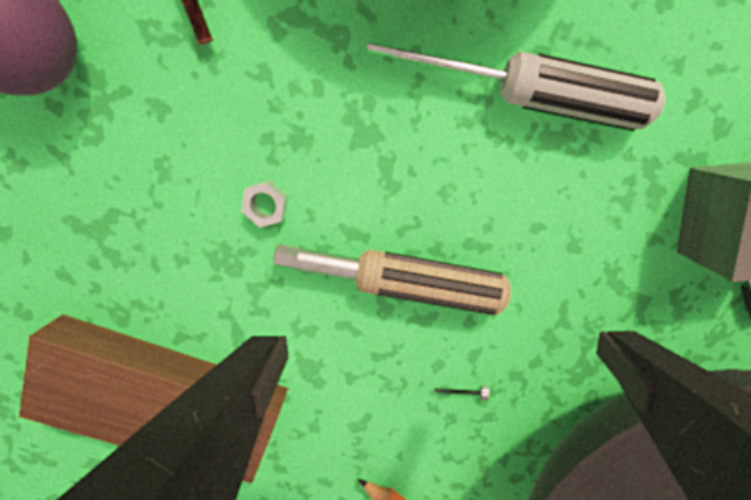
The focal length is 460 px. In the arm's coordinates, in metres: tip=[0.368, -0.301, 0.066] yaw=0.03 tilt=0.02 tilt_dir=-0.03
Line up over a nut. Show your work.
Nut: pixel (255, 212)
Going straight down, the gripper lands at: (419, 237)
Error right in the picture: about -0.069 m
Error up in the picture: about 0.013 m
Picture right, in the arm's axes = (cos(yaw), sin(yaw)) = (cos(0.03), sin(0.03)) = (1.000, 0.030)
Picture up, in the arm's axes = (-sin(yaw), cos(yaw)) = (-0.030, 1.000)
Move = error right * picture right + error up * picture up = -0.069 * (1.000, 0.030) + 0.013 * (-0.030, 1.000) = (-0.069, 0.011) m
Target = tip + move = (0.368, -0.301) + (-0.069, 0.011) = (0.299, -0.290) m
Distance to move = sqrt((-0.069)^2 + 0.011^2) = 0.070 m
Lined up before the move (within 0.02 m)? 0.070 >= 0.02, so no
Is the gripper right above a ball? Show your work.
Ball: pixel (35, 46)
Going straight down, the gripper lands at: (419, 237)
Error right in the picture: about -0.123 m
Error up in the picture: about 0.072 m
Picture right, in the arm's axes = (cos(yaw), sin(yaw)) = (cos(0.03), sin(0.03)) = (1.000, 0.030)
Picture up, in the arm's axes = (-sin(yaw), cos(yaw)) = (-0.030, 1.000)
Move = error right * picture right + error up * picture up = -0.123 * (1.000, 0.030) + 0.072 * (-0.030, 1.000) = (-0.125, 0.068) m
Target = tip + move = (0.368, -0.301) + (-0.125, 0.068) = (0.243, -0.233) m
Distance to move = sqrt((-0.125)^2 + 0.068^2) = 0.142 m
Lined up (within 0.02 m)? 0.142 >= 0.02, so no
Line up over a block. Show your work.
Block: pixel (113, 383)
Going straight down, the gripper lands at: (419, 237)
Error right in the picture: about -0.136 m
Error up in the picture: about -0.057 m
Picture right, in the arm's axes = (cos(yaw), sin(yaw)) = (cos(0.03), sin(0.03)) = (1.000, 0.030)
Picture up, in the arm's axes = (-sin(yaw), cos(yaw)) = (-0.030, 1.000)
Move = error right * picture right + error up * picture up = -0.136 * (1.000, 0.030) + (-0.057) * (-0.030, 1.000) = (-0.134, -0.061) m
Target = tip + move = (0.368, -0.301) + (-0.134, -0.061) = (0.234, -0.362) m
Distance to move = sqrt((-0.134)^2 + (-0.061)^2) = 0.147 m
Lined up before the move (within 0.02 m)? 0.147 >= 0.02, so no
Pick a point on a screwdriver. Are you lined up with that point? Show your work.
Screwdriver: pixel (407, 277)
Going straight down, the gripper lands at: (419, 237)
Error right in the picture: about -0.006 m
Error up in the picture: about -0.012 m
Picture right, in the arm's axes = (cos(yaw), sin(yaw)) = (cos(0.03), sin(0.03)) = (1.000, 0.030)
Picture up, in the arm's axes = (-sin(yaw), cos(yaw)) = (-0.030, 1.000)
Move = error right * picture right + error up * picture up = -0.006 * (1.000, 0.030) + (-0.012) * (-0.030, 1.000) = (-0.006, -0.012) m
Target = tip + move = (0.368, -0.301) + (-0.006, -0.012) = (0.362, -0.313) m
Distance to move = sqrt((-0.006)^2 + (-0.012)^2) = 0.013 m
Lined up (within 0.02 m)? 0.013 < 0.02, so yes
